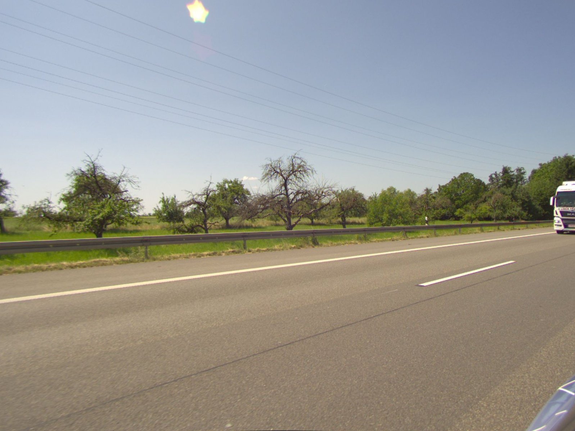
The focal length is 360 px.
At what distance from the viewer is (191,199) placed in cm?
3144

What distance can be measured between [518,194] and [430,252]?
266 ft

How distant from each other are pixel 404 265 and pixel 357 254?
9.85 ft

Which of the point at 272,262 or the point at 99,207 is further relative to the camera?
the point at 99,207

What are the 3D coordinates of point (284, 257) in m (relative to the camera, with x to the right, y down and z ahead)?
(-0.12, 1.35, 12.04)

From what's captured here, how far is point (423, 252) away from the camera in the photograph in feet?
43.9

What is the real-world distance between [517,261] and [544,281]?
11.0 feet

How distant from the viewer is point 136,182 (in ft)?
87.9

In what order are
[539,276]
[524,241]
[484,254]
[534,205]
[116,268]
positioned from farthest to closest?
[534,205] > [524,241] > [484,254] > [116,268] > [539,276]

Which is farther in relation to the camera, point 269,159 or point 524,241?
point 269,159

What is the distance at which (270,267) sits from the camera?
31.5 feet

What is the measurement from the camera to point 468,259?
1143 cm

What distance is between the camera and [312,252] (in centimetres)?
1347

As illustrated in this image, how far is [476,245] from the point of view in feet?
52.4

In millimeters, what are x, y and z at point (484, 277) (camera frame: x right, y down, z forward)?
(4495, 1355, 8198)

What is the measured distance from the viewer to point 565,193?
27.2 metres

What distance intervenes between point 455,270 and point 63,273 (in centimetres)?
982

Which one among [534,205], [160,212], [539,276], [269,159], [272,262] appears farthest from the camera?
[534,205]

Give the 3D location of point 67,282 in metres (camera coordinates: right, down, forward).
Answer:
(-4.79, 1.39, 7.72)

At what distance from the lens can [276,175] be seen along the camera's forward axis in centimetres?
3755

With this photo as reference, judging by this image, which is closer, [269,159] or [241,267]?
[241,267]

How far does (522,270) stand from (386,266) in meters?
3.30

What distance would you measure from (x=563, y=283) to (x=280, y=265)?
6.37 meters
